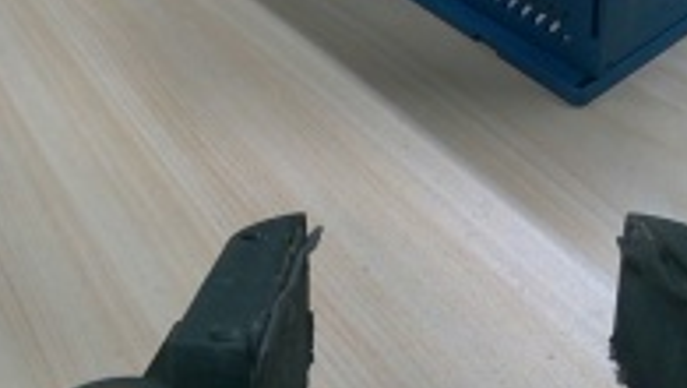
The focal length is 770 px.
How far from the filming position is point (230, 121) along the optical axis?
0.264 metres

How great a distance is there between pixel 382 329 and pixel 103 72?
0.163 meters

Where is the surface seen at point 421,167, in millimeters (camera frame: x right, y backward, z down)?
(24, -233, -8)

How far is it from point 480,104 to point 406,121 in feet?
0.081

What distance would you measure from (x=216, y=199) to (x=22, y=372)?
7.3 centimetres

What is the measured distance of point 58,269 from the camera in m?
0.235

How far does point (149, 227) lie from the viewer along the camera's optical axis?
0.239 meters

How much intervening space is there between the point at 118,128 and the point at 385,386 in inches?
5.61

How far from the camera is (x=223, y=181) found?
0.246m

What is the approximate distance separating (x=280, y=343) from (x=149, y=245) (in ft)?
0.535

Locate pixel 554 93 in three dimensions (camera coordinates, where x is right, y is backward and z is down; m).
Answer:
(0.068, -0.242, -0.032)

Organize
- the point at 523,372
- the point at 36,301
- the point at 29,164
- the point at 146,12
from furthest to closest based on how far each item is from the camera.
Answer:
the point at 146,12, the point at 29,164, the point at 36,301, the point at 523,372

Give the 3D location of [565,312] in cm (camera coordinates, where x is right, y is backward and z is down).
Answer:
(5.6, -19.0, 3.0)

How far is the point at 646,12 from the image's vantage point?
9.01 inches

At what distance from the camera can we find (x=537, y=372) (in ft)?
0.593

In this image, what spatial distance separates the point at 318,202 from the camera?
232mm

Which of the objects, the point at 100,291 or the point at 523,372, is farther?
the point at 100,291

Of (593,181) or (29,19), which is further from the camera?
(29,19)

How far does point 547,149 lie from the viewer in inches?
8.96

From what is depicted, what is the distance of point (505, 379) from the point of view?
0.594 feet

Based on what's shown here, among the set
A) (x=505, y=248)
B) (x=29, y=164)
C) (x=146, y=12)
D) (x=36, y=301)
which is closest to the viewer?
(x=505, y=248)

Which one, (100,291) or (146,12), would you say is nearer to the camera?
(100,291)
